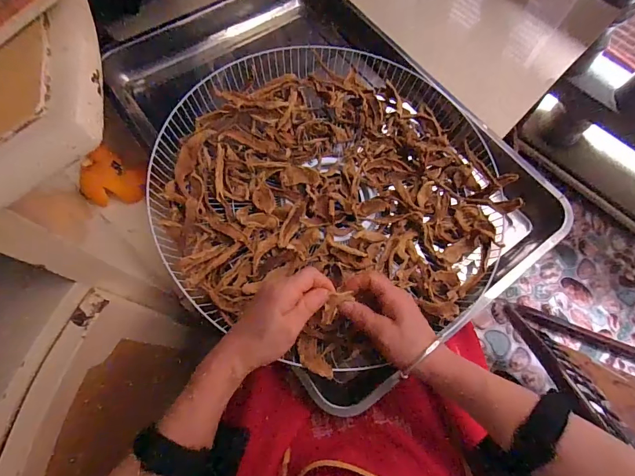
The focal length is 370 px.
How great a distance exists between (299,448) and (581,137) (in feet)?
3.58

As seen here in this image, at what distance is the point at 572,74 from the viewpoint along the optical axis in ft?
2.88

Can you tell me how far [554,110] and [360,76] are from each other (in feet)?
2.31

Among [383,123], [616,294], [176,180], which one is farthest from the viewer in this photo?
[616,294]

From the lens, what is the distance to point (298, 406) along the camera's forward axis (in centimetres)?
41.8

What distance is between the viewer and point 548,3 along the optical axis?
0.79 metres

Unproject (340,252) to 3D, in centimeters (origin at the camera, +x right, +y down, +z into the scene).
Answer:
(3.0, 1.8, 45.8)

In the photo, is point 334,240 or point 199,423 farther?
point 334,240

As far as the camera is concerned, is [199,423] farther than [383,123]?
No

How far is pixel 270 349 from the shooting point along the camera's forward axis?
32.0cm

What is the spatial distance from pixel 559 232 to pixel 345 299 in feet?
0.96

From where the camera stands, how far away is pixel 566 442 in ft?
0.94

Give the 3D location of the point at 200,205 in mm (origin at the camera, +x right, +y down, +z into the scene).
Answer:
(-139, -39, 453)

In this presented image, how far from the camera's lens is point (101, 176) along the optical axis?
1.771 ft

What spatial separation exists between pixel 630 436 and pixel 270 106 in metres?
0.63

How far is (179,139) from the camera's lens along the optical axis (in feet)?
1.54

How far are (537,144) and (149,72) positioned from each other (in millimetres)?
1001

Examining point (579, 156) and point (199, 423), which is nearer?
point (199, 423)

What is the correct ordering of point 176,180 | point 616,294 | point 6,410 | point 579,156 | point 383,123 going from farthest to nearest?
point 579,156, point 616,294, point 383,123, point 176,180, point 6,410

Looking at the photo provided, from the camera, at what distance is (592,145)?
98.5 cm

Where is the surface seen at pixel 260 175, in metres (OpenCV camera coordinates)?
(-0.073, -0.081, 0.483)

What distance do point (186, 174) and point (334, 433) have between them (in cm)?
34.3

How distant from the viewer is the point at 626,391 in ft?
1.87
